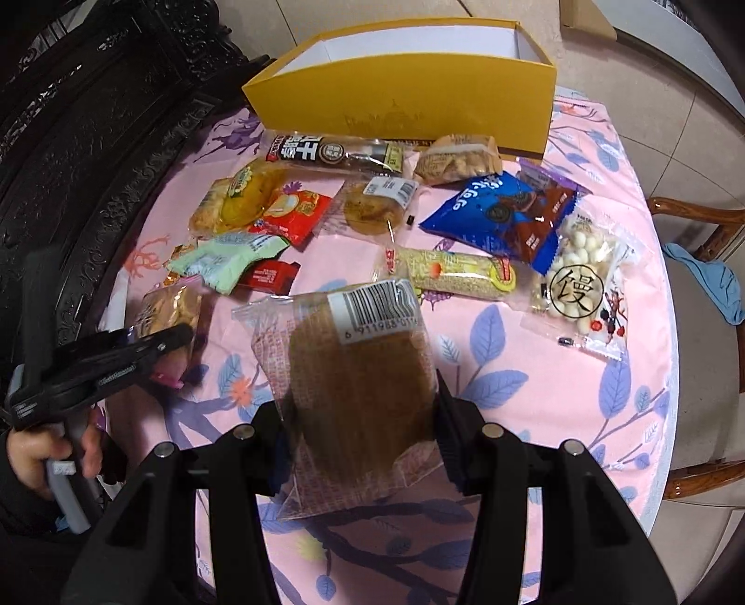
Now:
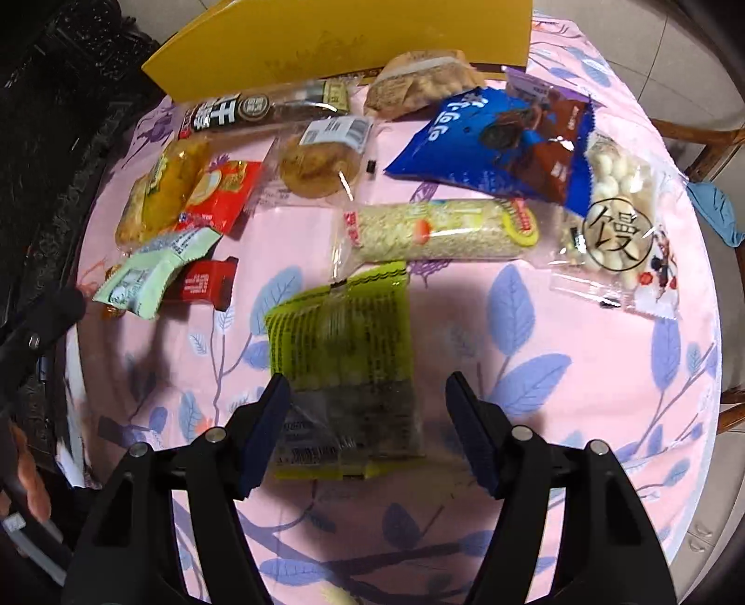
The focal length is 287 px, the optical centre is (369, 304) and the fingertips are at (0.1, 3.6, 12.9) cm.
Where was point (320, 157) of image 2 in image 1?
[376, 206]
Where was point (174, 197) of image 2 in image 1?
[253, 205]
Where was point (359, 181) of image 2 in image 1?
[400, 228]
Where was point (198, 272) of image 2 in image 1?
[267, 267]
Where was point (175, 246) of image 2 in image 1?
[251, 245]
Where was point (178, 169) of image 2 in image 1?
[260, 183]
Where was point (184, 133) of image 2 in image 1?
[271, 157]
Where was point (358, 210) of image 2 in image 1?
[396, 249]
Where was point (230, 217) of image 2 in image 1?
[301, 234]
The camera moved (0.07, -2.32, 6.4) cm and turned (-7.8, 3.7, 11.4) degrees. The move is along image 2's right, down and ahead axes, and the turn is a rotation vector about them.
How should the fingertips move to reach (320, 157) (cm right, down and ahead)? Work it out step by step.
Match in image 1: (376, 206)
Lens distortion: too large to triangulate
Depth ≈ 14.8 cm
Right of the camera ≈ -2.9 cm
Down from the camera ≈ -8.5 cm
From the fingertips = (right, down, depth) − fingertips = (-2.9, -8.5, 14.8) − (0.1, 3.6, 12.9) = (-3.0, -12.1, 1.9) cm
Between the fingers? no
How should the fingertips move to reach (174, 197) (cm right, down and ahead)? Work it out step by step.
Match in image 1: (253, 205)
Lens distortion: too large to triangulate
Depth ≈ 18.8 cm
Right of the camera ≈ -16.4 cm
Down from the camera ≈ -9.0 cm
From the fingertips = (right, down, depth) − fingertips = (-16.4, -9.0, 18.8) − (0.1, 3.6, 12.9) = (-16.5, -12.6, 5.9) cm
Between the fingers? no
